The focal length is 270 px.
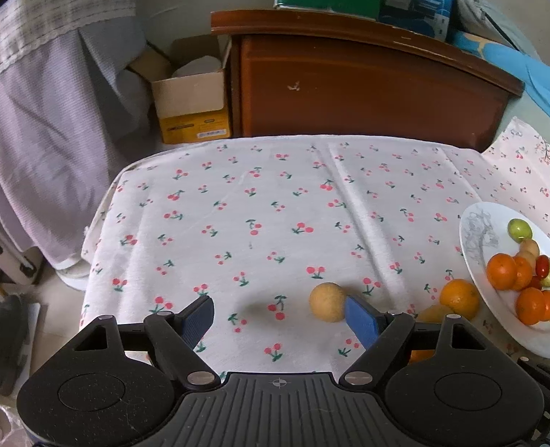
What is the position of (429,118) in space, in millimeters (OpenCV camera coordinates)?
(231, -161, 335)

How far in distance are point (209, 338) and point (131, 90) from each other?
401 millimetres

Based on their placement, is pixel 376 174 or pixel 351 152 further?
pixel 351 152

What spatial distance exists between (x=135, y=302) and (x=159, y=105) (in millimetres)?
362

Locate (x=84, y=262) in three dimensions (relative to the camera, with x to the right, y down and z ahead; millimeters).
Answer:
(-411, 79, 471)

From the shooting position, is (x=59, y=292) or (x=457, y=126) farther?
(x=59, y=292)

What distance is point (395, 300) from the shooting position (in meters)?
0.182

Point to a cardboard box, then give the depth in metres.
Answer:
(189,93), 0.399 metres

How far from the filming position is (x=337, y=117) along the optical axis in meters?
0.332

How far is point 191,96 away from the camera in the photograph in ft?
1.319

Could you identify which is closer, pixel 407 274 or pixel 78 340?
pixel 78 340

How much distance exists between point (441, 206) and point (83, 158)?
1.696 feet

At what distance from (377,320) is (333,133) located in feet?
0.981

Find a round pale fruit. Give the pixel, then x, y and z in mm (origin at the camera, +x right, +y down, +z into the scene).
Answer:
(328,301), at (33, 49, 162)

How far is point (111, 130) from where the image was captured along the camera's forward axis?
36.7 cm

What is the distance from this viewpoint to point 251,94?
30.1 cm

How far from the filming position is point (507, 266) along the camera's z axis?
160 millimetres

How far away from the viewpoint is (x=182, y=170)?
0.285 metres

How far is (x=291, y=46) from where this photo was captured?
259mm
